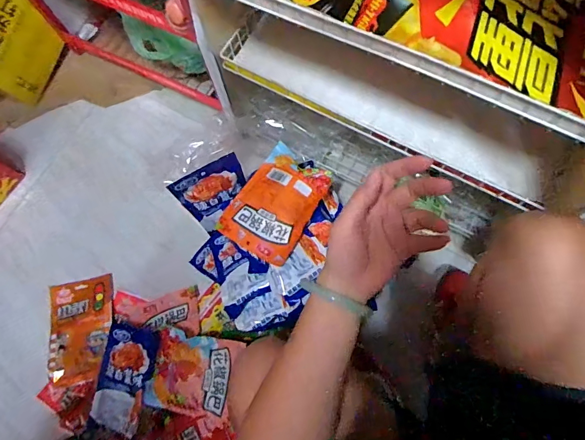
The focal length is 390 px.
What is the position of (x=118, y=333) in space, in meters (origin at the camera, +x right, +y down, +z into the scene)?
(-0.384, 0.251, 0.859)

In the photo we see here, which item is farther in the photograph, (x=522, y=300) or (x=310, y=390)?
(x=522, y=300)

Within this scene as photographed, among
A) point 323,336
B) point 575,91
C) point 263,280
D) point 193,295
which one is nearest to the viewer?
point 323,336

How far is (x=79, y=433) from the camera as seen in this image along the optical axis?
0.815m

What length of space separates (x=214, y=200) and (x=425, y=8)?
1.675 ft

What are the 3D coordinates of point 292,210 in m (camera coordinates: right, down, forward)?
(0.000, -0.019, 0.750)

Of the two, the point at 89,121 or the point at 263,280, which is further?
the point at 89,121

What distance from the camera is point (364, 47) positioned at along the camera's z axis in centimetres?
47.3

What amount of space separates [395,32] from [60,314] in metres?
0.906

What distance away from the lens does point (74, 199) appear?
3.305ft

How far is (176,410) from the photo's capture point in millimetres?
764

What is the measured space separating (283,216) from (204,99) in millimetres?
426

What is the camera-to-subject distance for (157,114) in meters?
1.012

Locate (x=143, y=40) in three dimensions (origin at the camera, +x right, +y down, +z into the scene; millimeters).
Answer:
(-367, -440, 953)

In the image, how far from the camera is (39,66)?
3.337 ft

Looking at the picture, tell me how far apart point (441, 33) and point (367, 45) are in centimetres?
10.3

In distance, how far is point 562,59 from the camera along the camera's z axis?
476 mm

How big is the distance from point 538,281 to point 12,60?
1.195 metres

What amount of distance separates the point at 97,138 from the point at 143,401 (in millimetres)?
638

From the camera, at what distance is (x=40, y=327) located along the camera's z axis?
98.8 cm

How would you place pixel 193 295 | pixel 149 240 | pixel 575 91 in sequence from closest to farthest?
pixel 575 91
pixel 193 295
pixel 149 240

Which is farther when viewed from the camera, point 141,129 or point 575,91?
point 141,129

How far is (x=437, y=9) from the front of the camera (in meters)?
0.501
